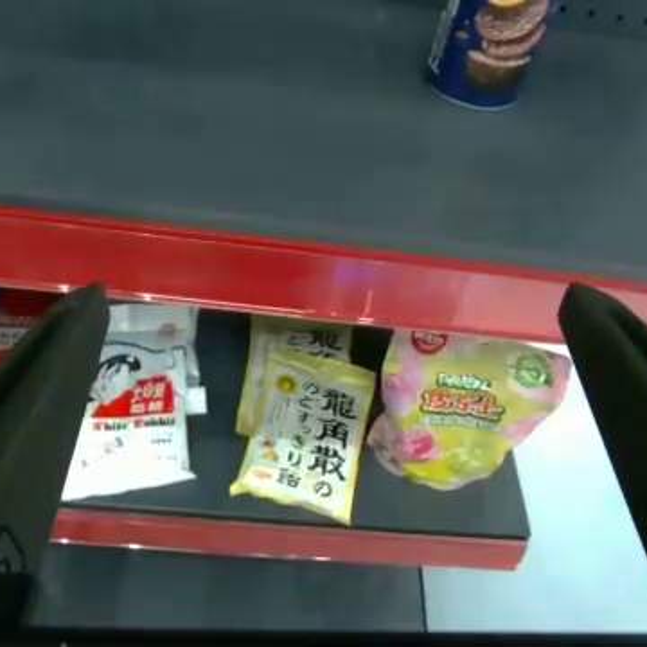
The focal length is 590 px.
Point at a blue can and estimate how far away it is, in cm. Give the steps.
Location: (486, 45)
Endpoints: (436, 31), (531, 60)
Span in the image = √((531 − 436)² + (60 − 31)²) = 99 px
Actual span ≈ 6.2 cm
Depth = focal length × actual span / span in the image = 590 × 6.2 / 99 = 36.9 cm
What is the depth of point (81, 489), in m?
0.621
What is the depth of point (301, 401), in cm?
69.7
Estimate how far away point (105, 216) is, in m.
0.285
